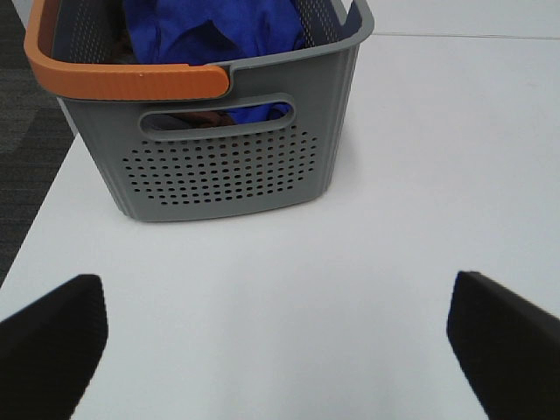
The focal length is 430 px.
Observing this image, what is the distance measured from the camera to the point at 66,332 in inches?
3.89

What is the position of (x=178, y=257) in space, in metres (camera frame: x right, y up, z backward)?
(-0.096, -0.064, -0.416)

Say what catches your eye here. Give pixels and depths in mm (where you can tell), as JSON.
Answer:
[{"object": "white table", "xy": [351, 262], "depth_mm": 412}, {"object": "royal-blue towel", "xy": [218, 30]}, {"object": "grey perforated basket", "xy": [227, 166], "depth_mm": 381}]

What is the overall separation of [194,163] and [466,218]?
0.925 feet

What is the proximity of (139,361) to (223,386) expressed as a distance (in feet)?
0.24

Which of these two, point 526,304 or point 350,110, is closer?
point 526,304

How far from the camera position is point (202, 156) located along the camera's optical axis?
36.6 centimetres

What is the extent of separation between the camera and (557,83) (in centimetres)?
60.1

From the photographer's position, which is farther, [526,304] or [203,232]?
[203,232]

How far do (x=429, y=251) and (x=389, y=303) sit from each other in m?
0.07

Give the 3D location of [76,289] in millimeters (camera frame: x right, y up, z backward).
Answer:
(-48, -24, -104)

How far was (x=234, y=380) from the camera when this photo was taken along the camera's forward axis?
34.2cm

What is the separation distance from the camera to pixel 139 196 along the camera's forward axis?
402mm

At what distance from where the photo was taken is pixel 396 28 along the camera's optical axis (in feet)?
2.30

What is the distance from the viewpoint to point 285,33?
0.51 metres

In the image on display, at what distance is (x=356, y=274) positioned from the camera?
1.328 feet

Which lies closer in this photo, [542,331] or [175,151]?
[542,331]

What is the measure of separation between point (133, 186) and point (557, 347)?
1.182 ft
